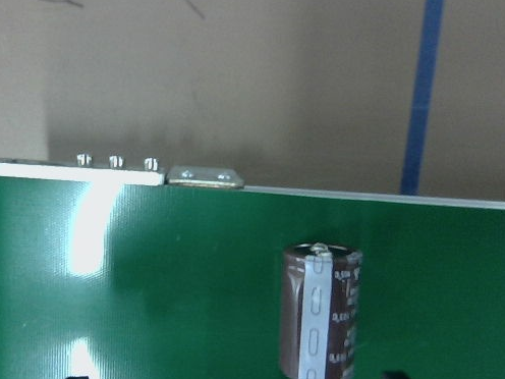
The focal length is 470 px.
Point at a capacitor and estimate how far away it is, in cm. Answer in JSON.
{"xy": [321, 272], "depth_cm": 19.3}
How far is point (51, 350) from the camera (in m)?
0.210
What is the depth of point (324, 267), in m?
0.192
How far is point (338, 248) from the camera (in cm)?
20.1
